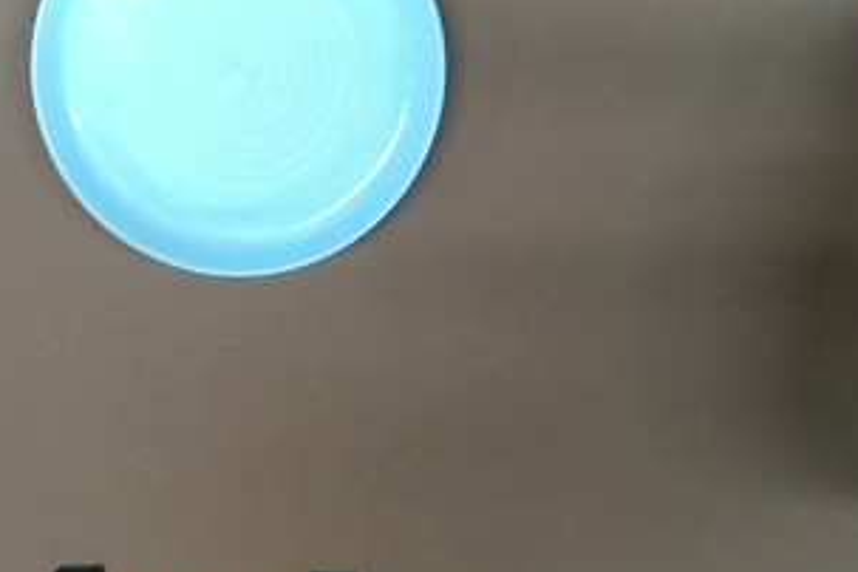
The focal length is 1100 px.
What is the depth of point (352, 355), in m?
0.542
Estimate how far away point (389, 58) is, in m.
0.497
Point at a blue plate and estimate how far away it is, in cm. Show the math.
Pixel: (239, 72)
Edges: (29, 67), (445, 67)
Apparent size = 445 - 29 = 416 px
True size ~ 18.7 cm
Distance = focal length * true size / apparent size = 1100 * 18.7 / 416 = 49.4 cm
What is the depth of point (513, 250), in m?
0.525
